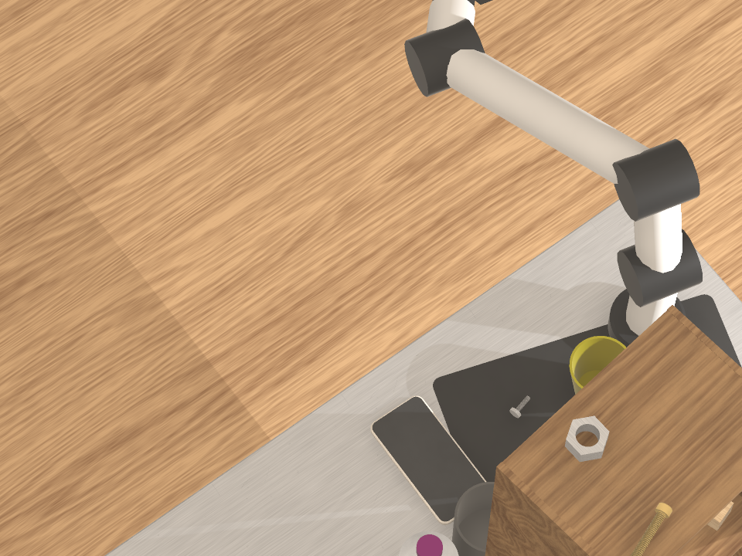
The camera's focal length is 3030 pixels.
Estimate how far from the lens the phone @ <427, 456> is. Use cm.
Around 361cm

Checking: how far is the nut @ <588, 426> from my camera right now? Use cm.
Around 304cm

Report the depth value at the spot at <486, 523>. Use cm.
Around 359cm

Where along the depth axis is the spot at <689, 303>, counting from the camera? Use cm.
Around 371cm

